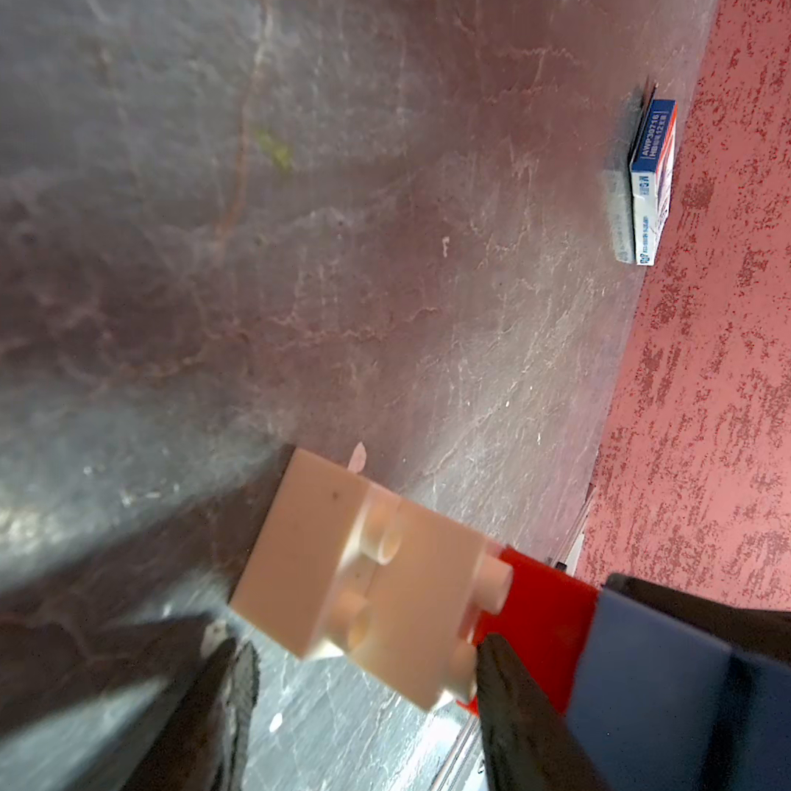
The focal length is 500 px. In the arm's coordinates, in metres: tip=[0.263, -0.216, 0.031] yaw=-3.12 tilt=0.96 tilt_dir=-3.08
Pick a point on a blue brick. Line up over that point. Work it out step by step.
Blue brick: pixel (693, 706)
Spot straight below the gripper: (362, 662)
Gap right in the image: about 0.013 m
Gap up in the image: about 0.014 m, ignoring height (the point only appears below the landing spot because of the viewpoint)
Image right, in the arm's axes = (cos(yaw), sin(yaw)) = (cos(-3.12), sin(-3.12)) = (-1.000, -0.022)
Image up, in the arm's axes = (-sin(yaw), cos(yaw)) = (0.022, -1.000)
Move = gap right * image right + gap up * image up = 0.013 * (-1.000, -0.022) + 0.014 * (0.022, -1.000) = (-0.013, -0.014) m
New position = tip + move = (0.263, -0.216) + (-0.013, -0.014) = (0.250, -0.230) m
Length of the move = sqrt((-0.013)^2 + (-0.014)^2) = 0.019 m
Lined up to begin with (within 0.02 m)? 0.019 < 0.02, so yes
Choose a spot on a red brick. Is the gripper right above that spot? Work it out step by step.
Red brick: pixel (540, 628)
Spot straight below the gripper: (362, 662)
Gap right in the image: about 0.018 m
Gap up in the image: about 0.009 m
Image right, in the arm's axes = (cos(yaw), sin(yaw)) = (cos(-3.12), sin(-3.12)) = (-1.000, -0.022)
Image up, in the arm's axes = (-sin(yaw), cos(yaw)) = (0.022, -1.000)
Move = gap right * image right + gap up * image up = 0.018 * (-1.000, -0.022) + 0.009 * (0.022, -1.000) = (-0.018, -0.009) m
New position = tip + move = (0.263, -0.216) + (-0.018, -0.009) = (0.245, -0.225) m
Length of the move = sqrt((-0.018)^2 + (-0.009)^2) = 0.02012 m
Lined up (within 0.02 m)? 0.02012 >= 0.02, so no
